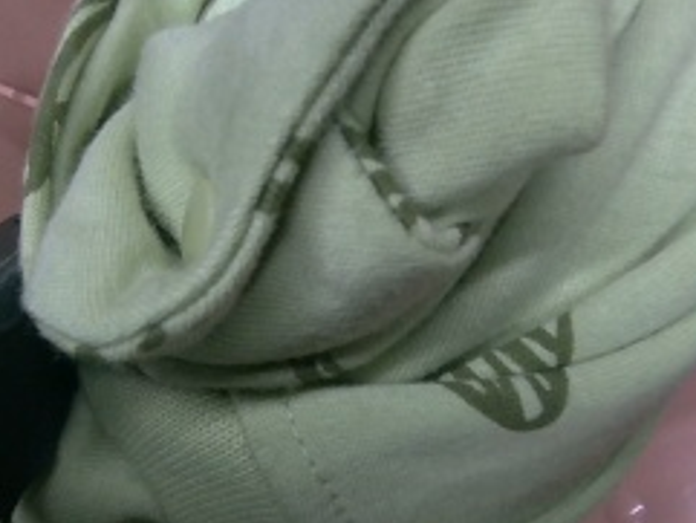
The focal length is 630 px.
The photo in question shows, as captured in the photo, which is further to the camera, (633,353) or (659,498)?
(659,498)

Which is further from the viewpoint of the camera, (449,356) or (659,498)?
(659,498)

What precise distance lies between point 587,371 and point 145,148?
4.8cm

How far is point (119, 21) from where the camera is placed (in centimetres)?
6.9

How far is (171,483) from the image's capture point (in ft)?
0.20

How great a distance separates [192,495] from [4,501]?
0.070ft

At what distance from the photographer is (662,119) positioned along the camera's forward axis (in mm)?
61

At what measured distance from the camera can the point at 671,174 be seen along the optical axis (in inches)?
2.41

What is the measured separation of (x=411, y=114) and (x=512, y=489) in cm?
3.9

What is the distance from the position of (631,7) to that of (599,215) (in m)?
0.02

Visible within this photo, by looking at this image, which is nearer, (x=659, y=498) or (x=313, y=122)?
(x=313, y=122)

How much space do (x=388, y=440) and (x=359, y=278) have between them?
0.056 feet

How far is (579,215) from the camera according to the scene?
6.1 centimetres

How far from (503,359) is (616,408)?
1.2cm

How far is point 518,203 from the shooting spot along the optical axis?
0.06 meters

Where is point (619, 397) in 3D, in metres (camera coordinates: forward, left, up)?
(0.061, -0.027, -0.013)

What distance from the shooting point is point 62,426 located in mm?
73

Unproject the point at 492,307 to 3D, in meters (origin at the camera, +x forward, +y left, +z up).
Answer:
(0.062, -0.014, -0.005)

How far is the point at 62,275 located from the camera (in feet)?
0.19

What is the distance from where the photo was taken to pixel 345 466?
2.34 inches

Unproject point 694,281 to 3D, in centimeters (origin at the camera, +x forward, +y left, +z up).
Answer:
(6.2, -3.5, -0.2)
